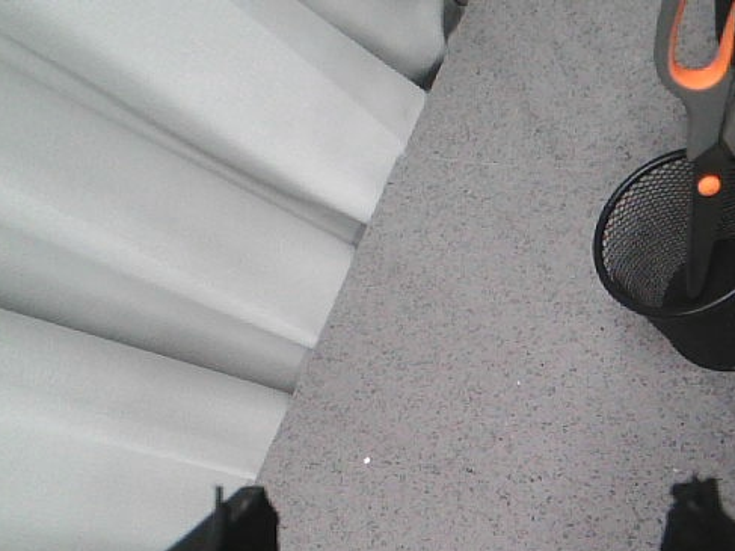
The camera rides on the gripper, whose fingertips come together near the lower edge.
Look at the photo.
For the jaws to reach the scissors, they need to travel 11 cm right, 5 cm up and 22 cm forward.
